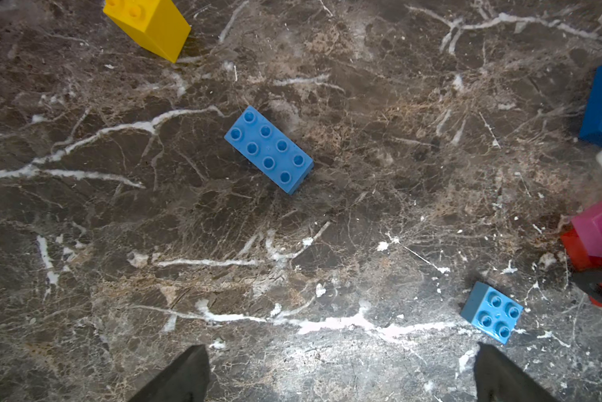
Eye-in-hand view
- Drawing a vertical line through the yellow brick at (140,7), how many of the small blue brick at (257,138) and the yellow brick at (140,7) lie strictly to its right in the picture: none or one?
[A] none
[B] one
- [B] one
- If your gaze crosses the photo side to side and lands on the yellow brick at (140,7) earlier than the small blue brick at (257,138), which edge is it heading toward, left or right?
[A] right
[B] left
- [A] right
